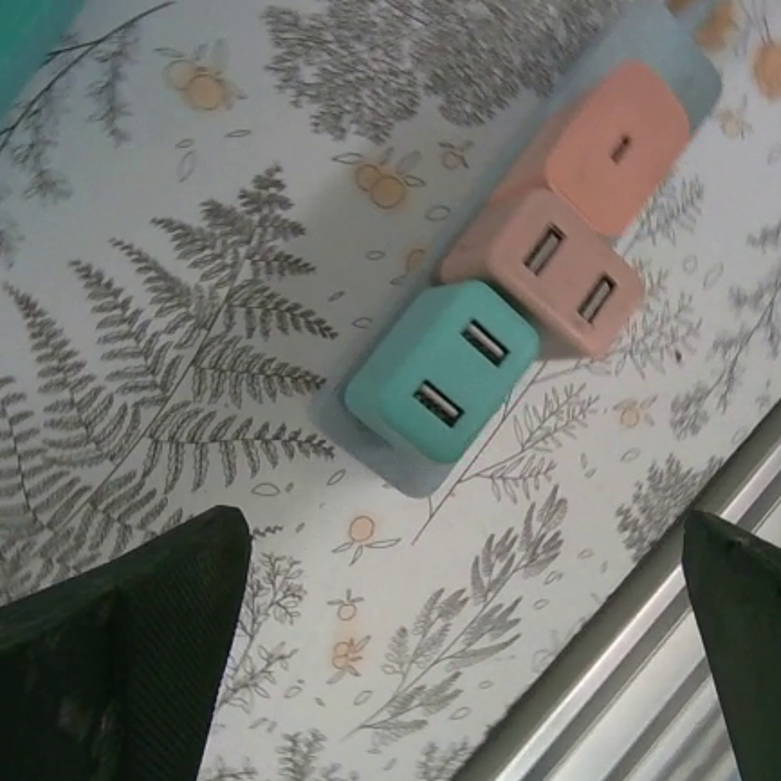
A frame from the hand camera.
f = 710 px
Input: If the robot finishes with the teal plug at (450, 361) and moves on to the pink charger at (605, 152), is its sideways motion in the image to the right or left? Return JSON.
Output: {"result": "right"}
Input: In a 1x2 grid whose cells are indexed by increasing x, which cell contains the pink charger, column 1 or column 0? Return JSON.
Output: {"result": "column 1"}
Input: If the photo were flipped upside down, which of the teal plug or the pink charger would end up nearer the top edge? Return JSON.
Output: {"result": "the teal plug"}
